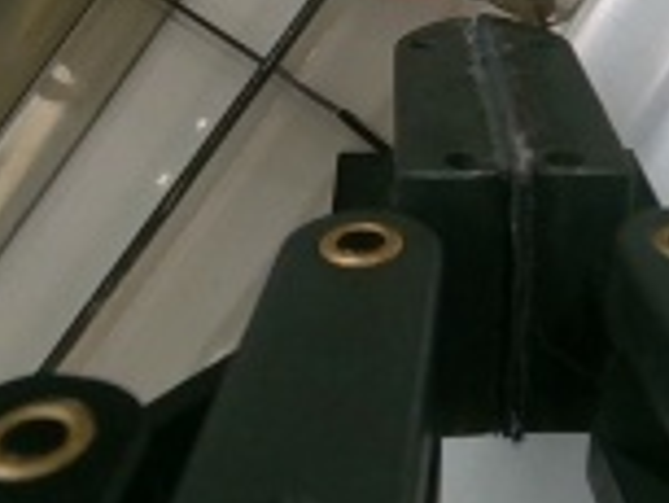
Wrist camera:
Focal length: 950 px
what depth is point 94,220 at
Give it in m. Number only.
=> 0.136
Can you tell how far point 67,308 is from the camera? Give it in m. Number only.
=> 0.134
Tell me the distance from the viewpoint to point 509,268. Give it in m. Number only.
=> 0.079
